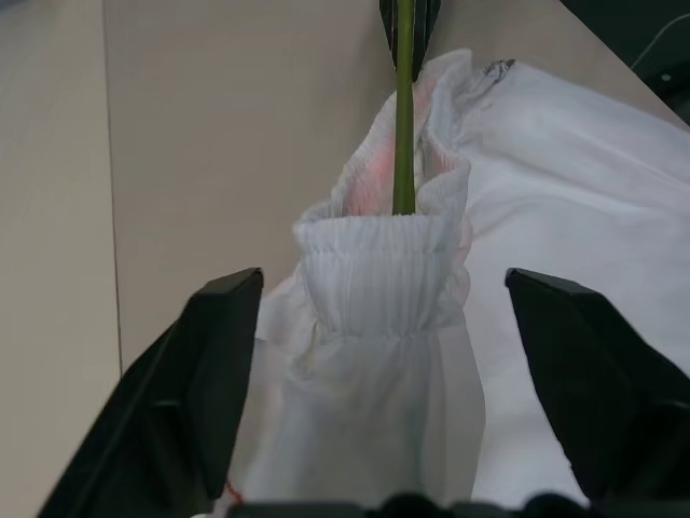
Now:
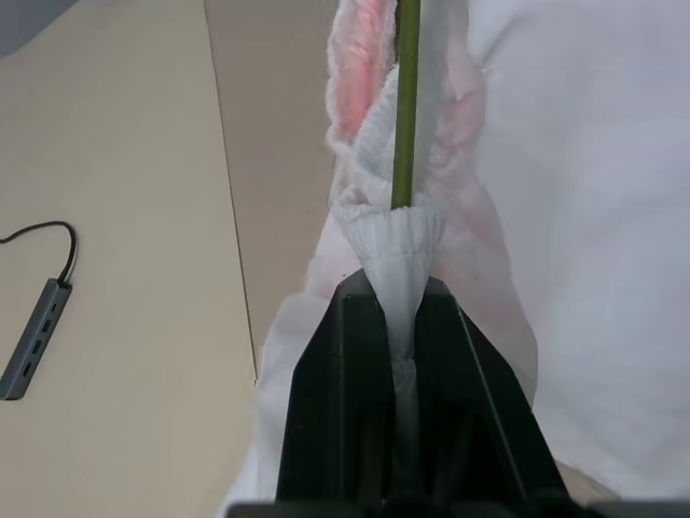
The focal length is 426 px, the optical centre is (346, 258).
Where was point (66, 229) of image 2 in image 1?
out of view
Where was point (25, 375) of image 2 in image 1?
out of view
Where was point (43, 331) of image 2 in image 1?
out of view
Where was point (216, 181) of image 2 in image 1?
[94, 224]
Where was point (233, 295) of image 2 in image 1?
[102, 343]
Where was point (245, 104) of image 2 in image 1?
[131, 147]
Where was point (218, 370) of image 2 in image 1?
[77, 428]
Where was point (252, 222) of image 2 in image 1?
[130, 267]
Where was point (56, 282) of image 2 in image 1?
out of view
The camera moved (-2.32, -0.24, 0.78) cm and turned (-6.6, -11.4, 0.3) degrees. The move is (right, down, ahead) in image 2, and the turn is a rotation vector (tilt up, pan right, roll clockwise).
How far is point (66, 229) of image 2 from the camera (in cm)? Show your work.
Match in image 1: out of view, so can't triangulate
Depth ≈ 44.3 cm
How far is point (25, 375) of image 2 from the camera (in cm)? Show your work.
Match in image 1: out of view, so can't triangulate
Depth ≈ 38.5 cm
